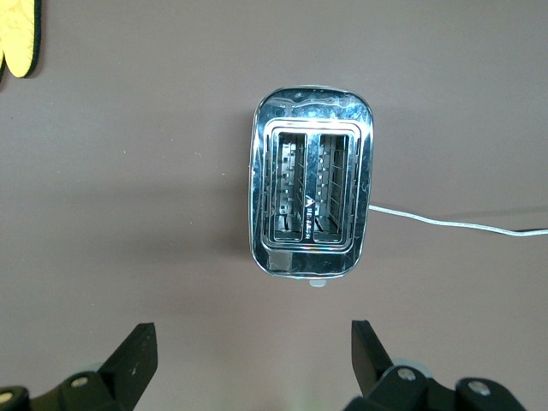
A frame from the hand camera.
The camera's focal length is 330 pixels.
Give me the depth of the surface at (85, 153). -> 23.3 inches
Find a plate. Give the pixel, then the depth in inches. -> This photo doesn't show any plate.
Tell me how far into the scene the surface at (254, 276) sits, measured from the camera. -> 25.0 inches
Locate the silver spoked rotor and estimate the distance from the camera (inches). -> I can't tell, because I don't see any silver spoked rotor.
How far is the toaster located at (310, 180) away from the surface at (92, 233)? -> 17.5 inches
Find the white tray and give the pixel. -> I can't tell, because I don't see any white tray.
